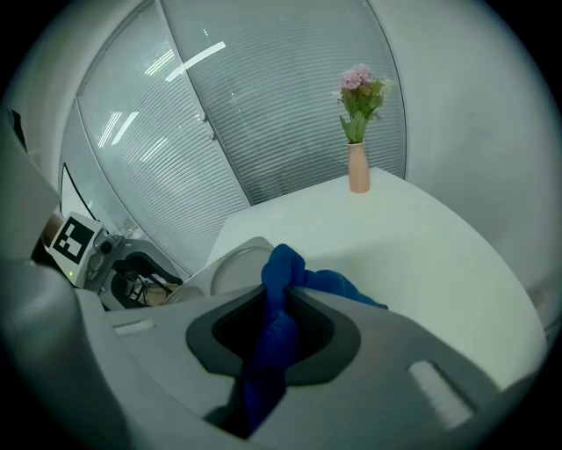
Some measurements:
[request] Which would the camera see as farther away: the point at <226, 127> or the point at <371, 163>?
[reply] The point at <371, 163>
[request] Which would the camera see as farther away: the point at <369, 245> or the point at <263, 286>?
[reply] The point at <369, 245>
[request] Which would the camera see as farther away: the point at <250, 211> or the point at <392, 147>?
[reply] The point at <392, 147>
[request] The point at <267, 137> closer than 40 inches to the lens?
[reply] Yep
